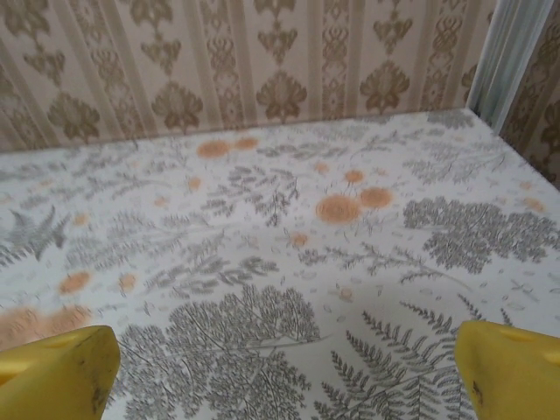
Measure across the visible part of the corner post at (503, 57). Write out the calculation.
Real size ≈ 5.7 cm
Endpoints: (482, 49), (526, 67)
Size in the image = sqrt((526 - 482)^2 + (67 - 49)^2) = 48 px
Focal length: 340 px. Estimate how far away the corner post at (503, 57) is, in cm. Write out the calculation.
Depth = focal length * real size / size in the image = 340 * 5.7 / 48 = 40.4 cm
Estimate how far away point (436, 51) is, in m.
0.441
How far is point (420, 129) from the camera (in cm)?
42.3
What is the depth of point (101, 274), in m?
0.284
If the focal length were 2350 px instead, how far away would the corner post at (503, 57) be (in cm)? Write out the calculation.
Depth = focal length * real size / size in the image = 2350 * 5.7 / 48 = 279.1 cm
